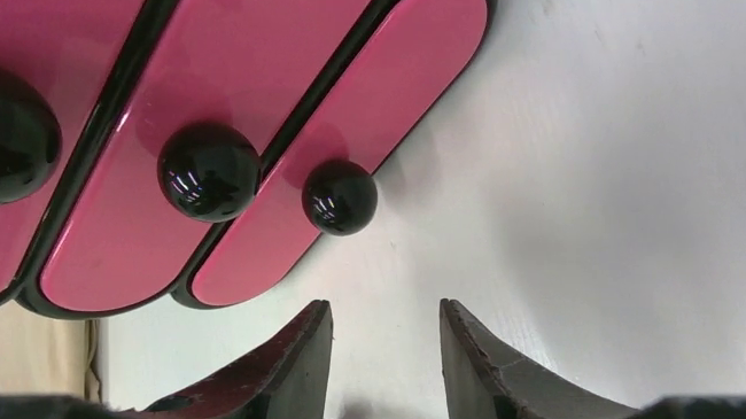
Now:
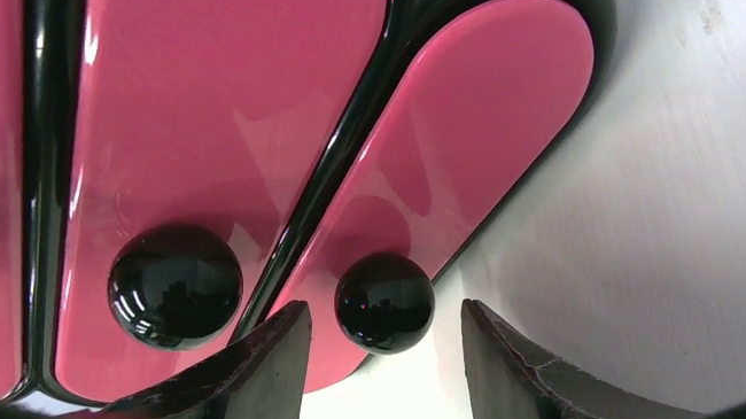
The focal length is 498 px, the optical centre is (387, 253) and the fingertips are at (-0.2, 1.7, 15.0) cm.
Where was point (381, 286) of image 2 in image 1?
[342, 183]
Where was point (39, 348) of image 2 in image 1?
[38, 250]
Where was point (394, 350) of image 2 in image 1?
[346, 232]
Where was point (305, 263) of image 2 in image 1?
[281, 166]
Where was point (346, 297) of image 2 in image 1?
[314, 191]
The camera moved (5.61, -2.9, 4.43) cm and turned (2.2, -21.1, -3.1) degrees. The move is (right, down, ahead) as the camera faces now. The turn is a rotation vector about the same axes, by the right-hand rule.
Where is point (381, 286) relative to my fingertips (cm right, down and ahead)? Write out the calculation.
In image 1: (342, 183)
Lens distortion: small
Corrected for the turn = (342, 183) rotated by (-2.2, 21.1, 3.1) degrees = (532, 203)
Parallax in x = 532 - 381 = 151 px
Pixels from centre = 532 - 387 = 145 px
Depth = (focal length * move right - pixels from centre * move ahead) / parallax = (498 * 5.61 - 145 * 4.43) / 151 = (2793.78 - 642.35) / 151 = 2151.43 / 151 = 14.2 cm
Right of the camera = (x - centre x) * depth / focal length = (381 - 387) * 14.2 / 498 = -0.2 cm
Down from the camera = (y - centre y) * depth / focal length = (286 - 253) * 14.2 / 498 = 0.9 cm
Offset = (right, down, depth) - fingertips = (-0.2, 0.9, 14.2) - (-0.2, 1.7, 15.0) = (0.0, -0.8, -0.8) cm
Is that point where the fingertips would close? maybe
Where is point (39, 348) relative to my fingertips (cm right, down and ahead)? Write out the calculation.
In image 1: (38, 250)
Lens distortion: small
Corrected for the turn = (38, 250) rotated by (-2.2, 21.1, 3.1) degrees = (264, 257)
Parallax in x = 264 - 39 = 225 px
Pixels from centre = 264 - 387 = -123 px
Depth = (focal length * move right - pixels from centre * move ahead) / parallax = (498 * 5.61 - (-123) * 4.43) / 225 = (2793.78 - (-544.89)) / 225 = 3338.67 / 225 = 14.8 cm
Right of the camera ~ -10.5 cm
Down from the camera ~ 2.9 cm
Offset = (right, down, depth) - fingertips = (-10.5, 2.9, 14.8) - (-0.2, 1.7, 15.0) = (-10.3, 1.2, -0.2) cm
Is that point where the fingertips would close? no
